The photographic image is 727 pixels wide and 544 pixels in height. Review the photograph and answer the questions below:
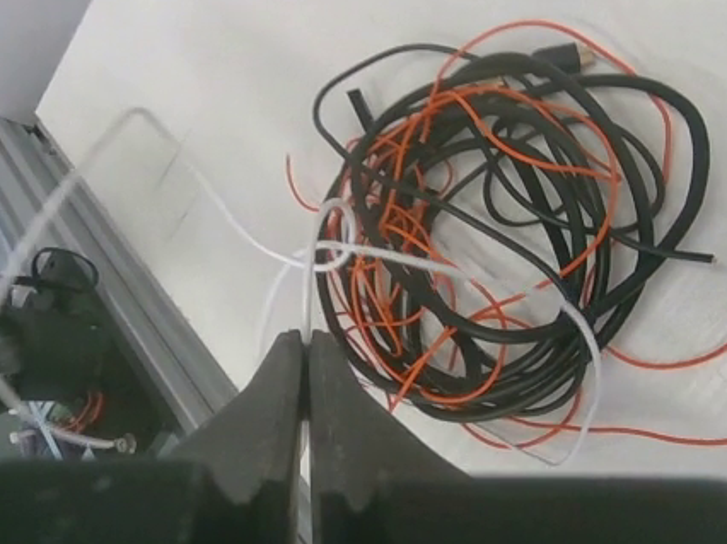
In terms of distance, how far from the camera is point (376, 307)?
1.074 feet

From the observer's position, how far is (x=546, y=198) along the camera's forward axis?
11.48 inches

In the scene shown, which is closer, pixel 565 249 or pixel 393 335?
pixel 565 249

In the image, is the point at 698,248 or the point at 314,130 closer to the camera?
the point at 698,248

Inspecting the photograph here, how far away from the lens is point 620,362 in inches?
10.95

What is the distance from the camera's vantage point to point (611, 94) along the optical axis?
0.977 ft

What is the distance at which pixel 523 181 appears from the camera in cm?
29.3

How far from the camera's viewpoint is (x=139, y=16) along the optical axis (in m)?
0.517

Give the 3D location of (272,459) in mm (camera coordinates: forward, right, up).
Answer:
(80, -11, -23)

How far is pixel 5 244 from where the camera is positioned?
56.7cm

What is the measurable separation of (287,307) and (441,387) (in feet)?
0.396

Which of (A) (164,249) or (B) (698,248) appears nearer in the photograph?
(B) (698,248)

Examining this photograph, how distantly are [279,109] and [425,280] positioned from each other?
172 millimetres

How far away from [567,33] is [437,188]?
9.2 centimetres

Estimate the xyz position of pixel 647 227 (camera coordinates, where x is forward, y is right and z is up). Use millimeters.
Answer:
(266, 109, 17)

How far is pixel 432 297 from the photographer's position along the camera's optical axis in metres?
0.281

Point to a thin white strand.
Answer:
[308, 299]
